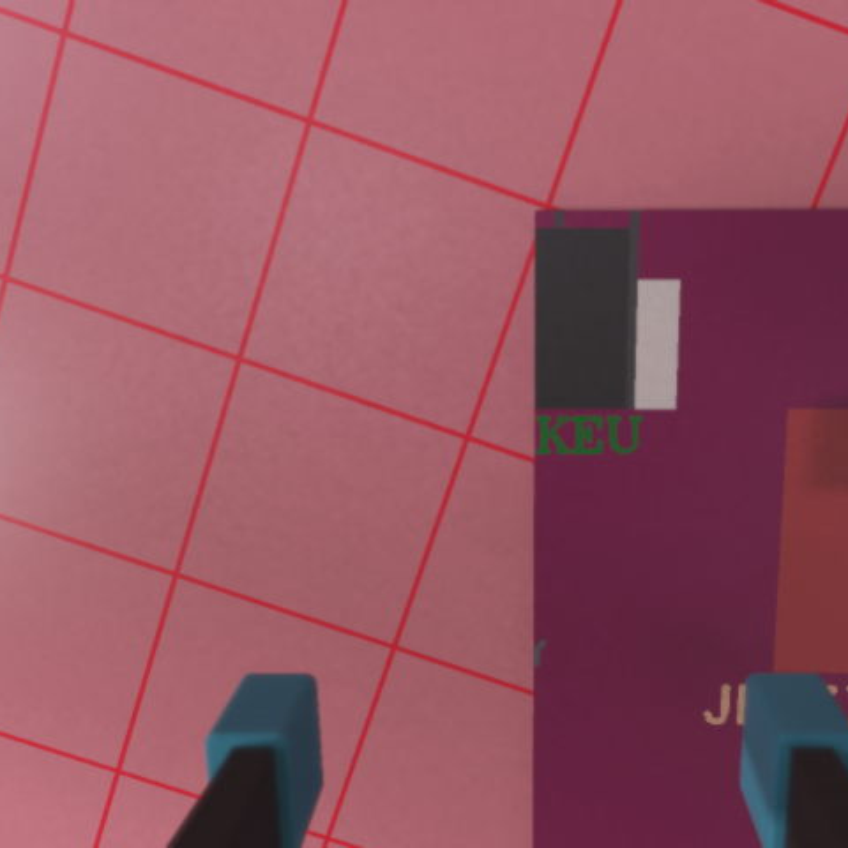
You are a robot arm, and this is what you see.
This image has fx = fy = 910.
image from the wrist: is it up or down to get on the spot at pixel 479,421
Up
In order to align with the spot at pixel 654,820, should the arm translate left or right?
Right
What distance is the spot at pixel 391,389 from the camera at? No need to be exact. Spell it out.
Two hundred four millimetres
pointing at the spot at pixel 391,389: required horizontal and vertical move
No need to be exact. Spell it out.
Thirty-one millimetres left, twenty-eight millimetres up
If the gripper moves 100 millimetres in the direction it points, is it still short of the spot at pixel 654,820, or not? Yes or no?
No
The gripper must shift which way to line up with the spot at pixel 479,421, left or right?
Left
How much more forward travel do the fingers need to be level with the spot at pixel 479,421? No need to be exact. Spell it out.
Ninety-two millimetres
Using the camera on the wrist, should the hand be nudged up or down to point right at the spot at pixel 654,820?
Down
